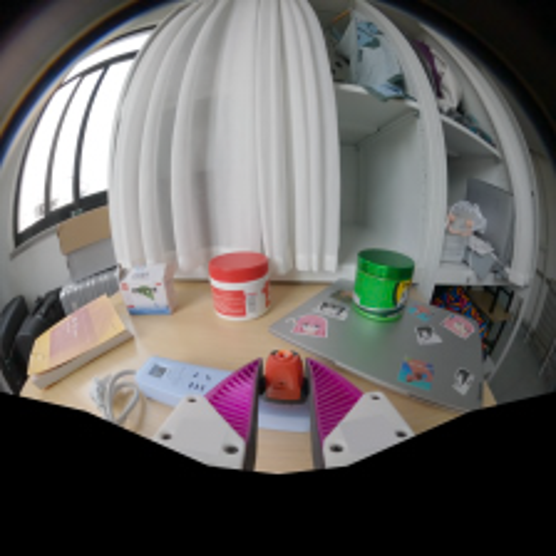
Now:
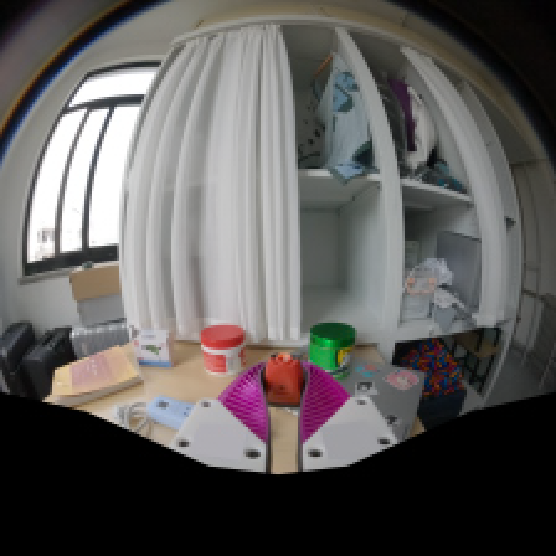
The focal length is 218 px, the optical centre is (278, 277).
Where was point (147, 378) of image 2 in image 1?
[139, 332]
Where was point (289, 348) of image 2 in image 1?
[321, 283]
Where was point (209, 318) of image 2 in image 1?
[219, 247]
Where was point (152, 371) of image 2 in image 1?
[146, 320]
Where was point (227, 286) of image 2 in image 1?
[243, 203]
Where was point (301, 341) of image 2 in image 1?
[338, 274]
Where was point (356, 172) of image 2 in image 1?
[394, 94]
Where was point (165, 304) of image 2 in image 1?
[162, 233]
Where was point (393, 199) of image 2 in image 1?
[434, 128]
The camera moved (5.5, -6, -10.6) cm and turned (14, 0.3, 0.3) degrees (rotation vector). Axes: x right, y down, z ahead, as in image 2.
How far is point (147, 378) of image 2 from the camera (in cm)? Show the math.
Same point in image 1: (139, 332)
Lens distortion: too large to triangulate
Depth by eye ≈ 37.2 cm
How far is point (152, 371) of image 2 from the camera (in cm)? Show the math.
Same point in image 1: (146, 320)
Lens distortion: too large to triangulate
Depth by eye ≈ 40.4 cm
